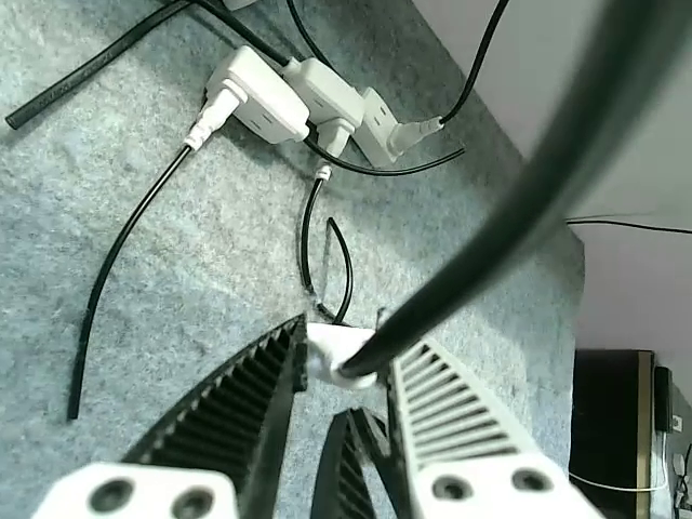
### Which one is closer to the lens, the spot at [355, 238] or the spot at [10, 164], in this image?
spot at [10, 164]

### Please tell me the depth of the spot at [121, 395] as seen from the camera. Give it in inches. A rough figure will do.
8

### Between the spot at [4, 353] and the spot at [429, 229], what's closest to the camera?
spot at [4, 353]

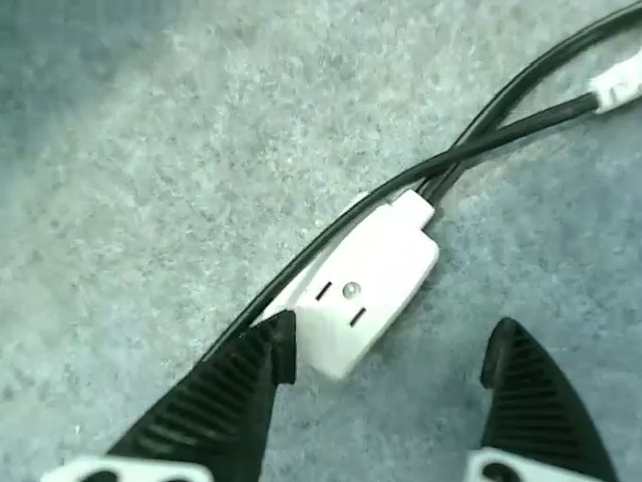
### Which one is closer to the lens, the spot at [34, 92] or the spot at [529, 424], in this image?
spot at [529, 424]

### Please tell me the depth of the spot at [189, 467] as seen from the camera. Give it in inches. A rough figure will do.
3

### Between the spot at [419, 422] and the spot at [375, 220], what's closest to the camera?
spot at [375, 220]

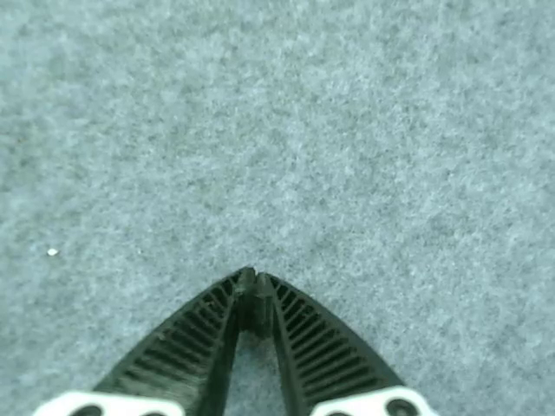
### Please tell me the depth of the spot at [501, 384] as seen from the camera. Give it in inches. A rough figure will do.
6

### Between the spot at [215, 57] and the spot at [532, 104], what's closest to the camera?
spot at [215, 57]

